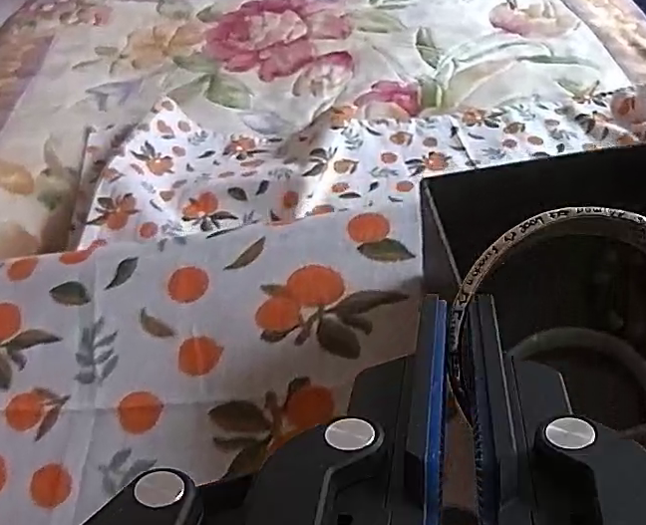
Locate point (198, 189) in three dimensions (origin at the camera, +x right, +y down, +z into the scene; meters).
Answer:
(-0.154, -0.085, 0.743)

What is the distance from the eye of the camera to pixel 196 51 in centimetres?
102.5

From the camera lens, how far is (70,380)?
10.57 inches

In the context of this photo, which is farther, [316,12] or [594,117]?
[316,12]

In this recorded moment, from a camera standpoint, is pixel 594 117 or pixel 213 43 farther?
pixel 213 43

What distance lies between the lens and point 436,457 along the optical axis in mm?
83

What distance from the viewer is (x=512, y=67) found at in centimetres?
88.8

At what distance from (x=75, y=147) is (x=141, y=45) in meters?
0.32

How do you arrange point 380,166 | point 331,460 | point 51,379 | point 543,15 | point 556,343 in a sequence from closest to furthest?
point 331,460 → point 556,343 → point 51,379 → point 380,166 → point 543,15

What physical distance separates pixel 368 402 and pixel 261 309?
19.3 cm

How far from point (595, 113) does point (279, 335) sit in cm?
68.0

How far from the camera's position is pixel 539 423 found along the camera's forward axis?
0.08m

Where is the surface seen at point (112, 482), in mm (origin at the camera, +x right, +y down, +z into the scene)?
(-90, 92, 232)

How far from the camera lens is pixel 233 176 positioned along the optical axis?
29.06 inches

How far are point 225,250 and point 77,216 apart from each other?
1.644 feet

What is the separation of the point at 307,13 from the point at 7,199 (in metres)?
0.65

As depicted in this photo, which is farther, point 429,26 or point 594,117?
point 429,26

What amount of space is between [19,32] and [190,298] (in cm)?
107.6

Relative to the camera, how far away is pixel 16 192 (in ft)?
2.40

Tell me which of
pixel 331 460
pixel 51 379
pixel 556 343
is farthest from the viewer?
pixel 51 379

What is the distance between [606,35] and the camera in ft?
3.08

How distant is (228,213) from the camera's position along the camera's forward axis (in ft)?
2.33

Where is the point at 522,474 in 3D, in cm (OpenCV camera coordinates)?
(2.6, 3.0, 7.7)
